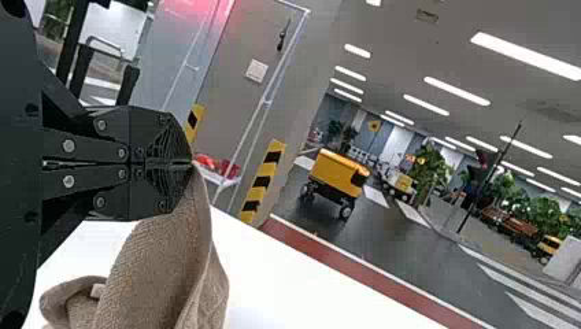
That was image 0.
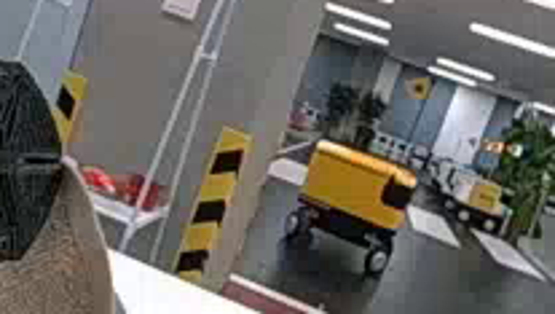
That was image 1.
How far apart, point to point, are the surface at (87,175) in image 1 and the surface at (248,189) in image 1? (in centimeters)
73 cm
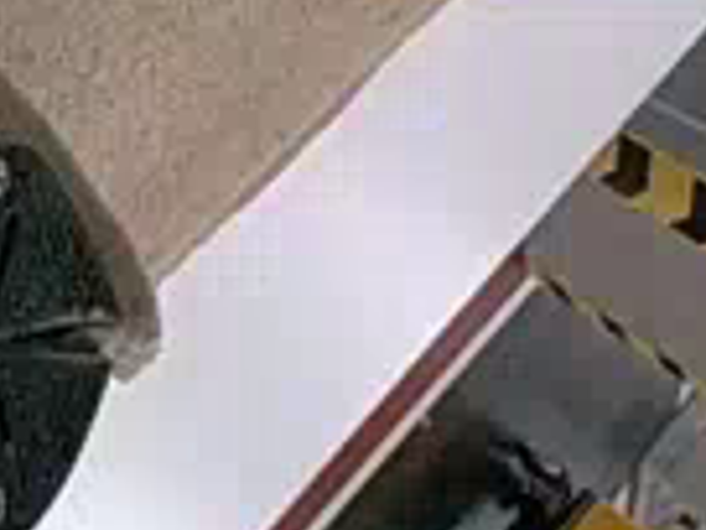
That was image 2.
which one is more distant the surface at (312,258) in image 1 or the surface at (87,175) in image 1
the surface at (312,258) in image 1
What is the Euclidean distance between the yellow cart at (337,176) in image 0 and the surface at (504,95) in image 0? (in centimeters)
325 cm
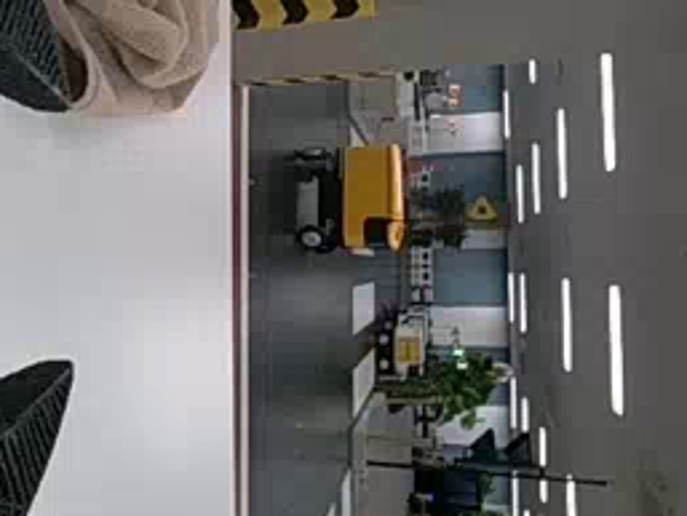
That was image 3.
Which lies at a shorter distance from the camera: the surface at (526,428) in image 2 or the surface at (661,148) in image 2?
the surface at (661,148) in image 2
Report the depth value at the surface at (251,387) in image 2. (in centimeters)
53 cm
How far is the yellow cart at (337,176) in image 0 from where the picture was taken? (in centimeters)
393 cm
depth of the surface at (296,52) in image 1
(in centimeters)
236 cm
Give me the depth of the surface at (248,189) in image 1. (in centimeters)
237 cm
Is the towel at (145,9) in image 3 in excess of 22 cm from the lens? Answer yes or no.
yes
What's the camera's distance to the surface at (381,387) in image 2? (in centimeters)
63 cm
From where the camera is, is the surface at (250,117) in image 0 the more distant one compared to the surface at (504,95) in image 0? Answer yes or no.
no
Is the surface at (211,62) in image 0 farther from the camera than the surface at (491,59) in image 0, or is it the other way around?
the surface at (491,59) in image 0
